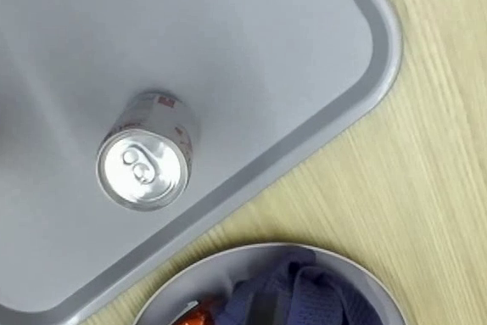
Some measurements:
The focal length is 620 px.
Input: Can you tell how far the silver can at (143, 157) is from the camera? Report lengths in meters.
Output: Roughly 0.375 meters.
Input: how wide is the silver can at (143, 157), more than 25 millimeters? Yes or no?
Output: Yes.
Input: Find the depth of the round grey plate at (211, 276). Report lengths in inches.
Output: Around 20.7 inches.
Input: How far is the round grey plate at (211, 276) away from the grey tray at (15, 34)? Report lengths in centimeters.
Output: About 23.0 centimeters.
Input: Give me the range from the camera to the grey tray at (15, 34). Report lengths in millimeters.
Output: The grey tray at (15, 34) sits about 431 millimeters away.
